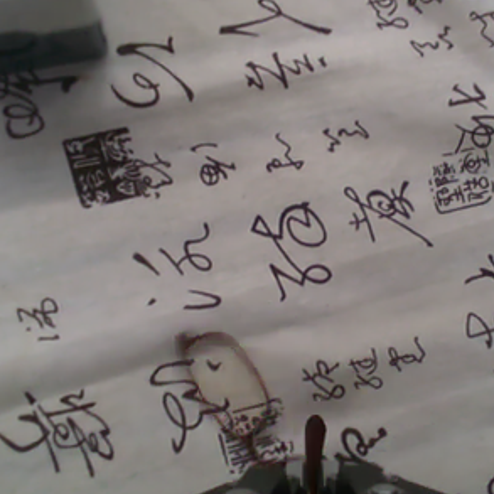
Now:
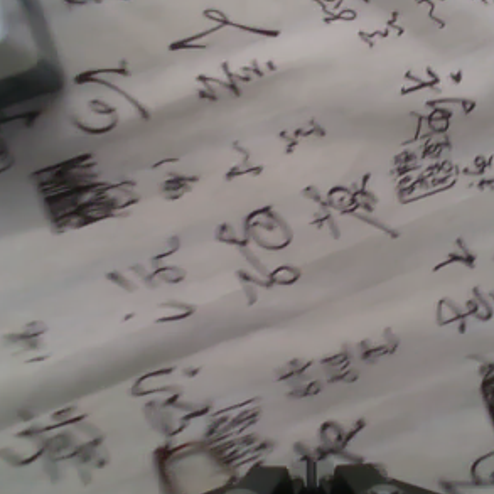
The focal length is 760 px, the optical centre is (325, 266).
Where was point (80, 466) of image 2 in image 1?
[87, 456]
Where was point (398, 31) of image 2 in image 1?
[448, 45]
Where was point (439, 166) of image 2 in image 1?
[476, 181]
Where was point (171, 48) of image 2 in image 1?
[221, 31]
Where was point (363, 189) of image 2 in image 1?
[401, 196]
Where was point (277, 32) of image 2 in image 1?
[329, 30]
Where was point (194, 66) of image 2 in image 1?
[244, 53]
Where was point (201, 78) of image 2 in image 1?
[250, 65]
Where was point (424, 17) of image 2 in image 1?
[475, 34]
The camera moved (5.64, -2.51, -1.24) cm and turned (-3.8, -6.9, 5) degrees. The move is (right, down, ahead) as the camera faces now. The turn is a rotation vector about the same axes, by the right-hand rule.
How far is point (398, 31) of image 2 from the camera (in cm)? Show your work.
In image 1: (448, 45)
Lens distortion: small
Corrected for the turn = (448, 45) rotated by (3.8, 6.9, -5) degrees = (525, -32)
Shift in x = 525 - 398 = 127 px
Pixels from centre = 525 - 325 = 200 px
Depth = (focal length * move right - pixels from centre * move ahead) / shift = (760 * 5.64 - 200 * (-1.24)) / 127 = (4286.4 - (-248)) / 127 = 4534.4 / 127 = 35.7 cm
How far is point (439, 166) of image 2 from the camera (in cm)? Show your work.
In image 1: (476, 181)
Lens distortion: small
Corrected for the turn = (476, 181) rotated by (3.8, 6.9, -5) degrees = (565, 108)
Shift in x = 565 - 439 = 126 px
Pixels from centre = 565 - 325 = 240 px
Depth = (focal length * move right - pixels from centre * move ahead) / shift = (760 * 5.64 - 240 * (-1.24)) / 126 = (4286.4 - (-297.6)) / 126 = 4584 / 126 = 36.4 cm
